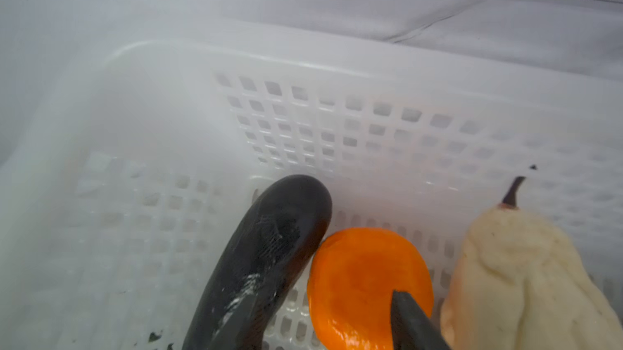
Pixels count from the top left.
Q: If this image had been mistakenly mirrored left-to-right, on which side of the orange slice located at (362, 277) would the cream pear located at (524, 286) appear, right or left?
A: Left
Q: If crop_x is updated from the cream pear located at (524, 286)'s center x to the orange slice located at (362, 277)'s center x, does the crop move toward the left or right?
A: Left
